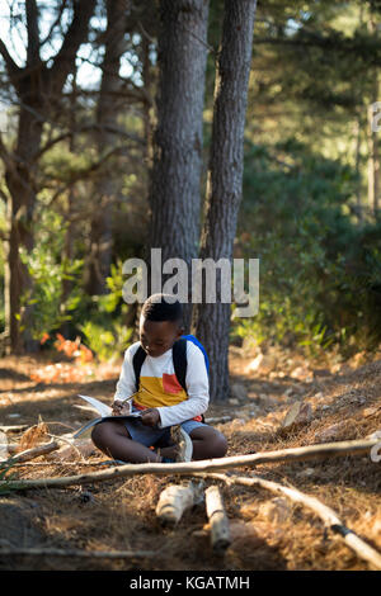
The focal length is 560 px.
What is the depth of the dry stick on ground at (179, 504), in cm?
234.6
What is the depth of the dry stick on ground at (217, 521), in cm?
215.2
